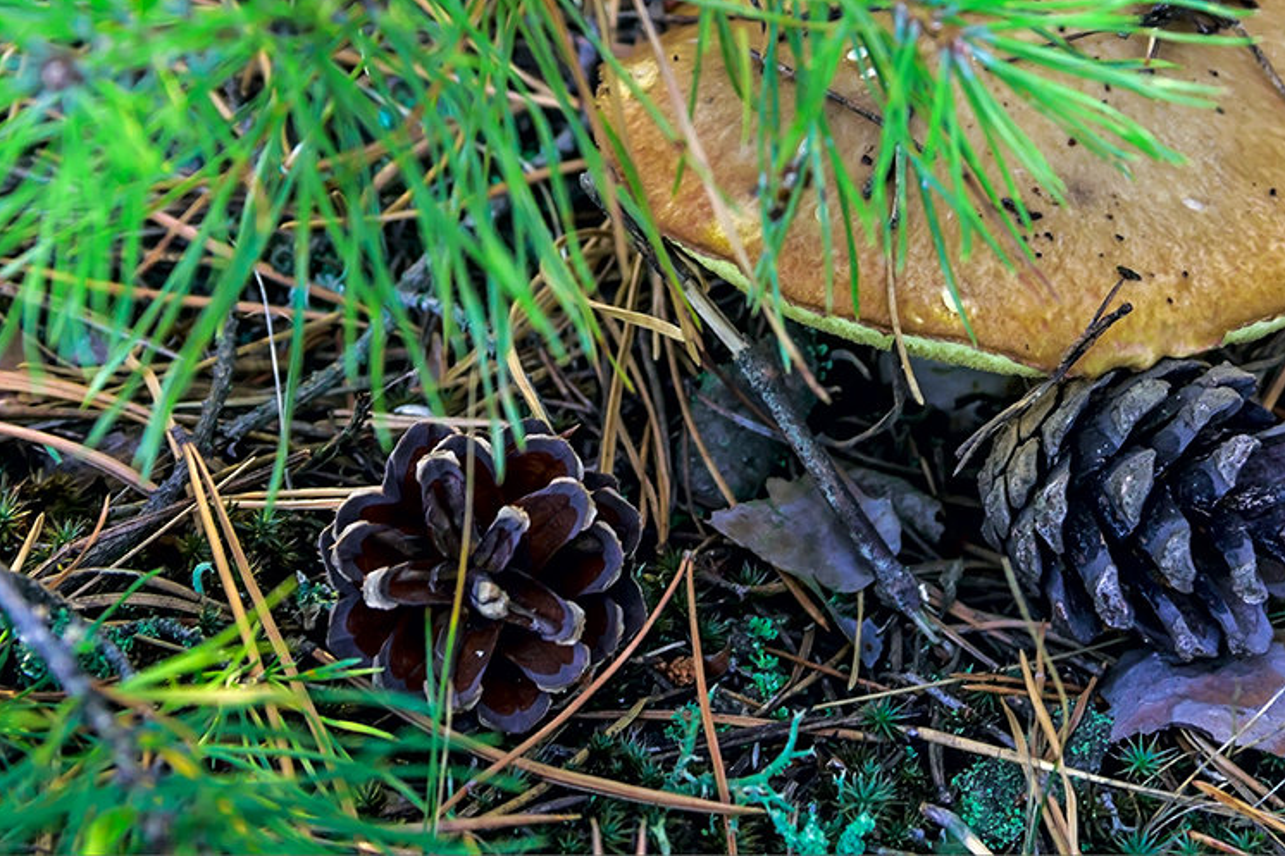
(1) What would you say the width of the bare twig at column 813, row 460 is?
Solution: 0.3 cm
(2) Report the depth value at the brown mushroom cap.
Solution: 22.5 cm
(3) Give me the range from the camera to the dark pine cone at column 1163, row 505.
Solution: 22.8 cm
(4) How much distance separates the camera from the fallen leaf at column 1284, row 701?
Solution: 23.0 cm
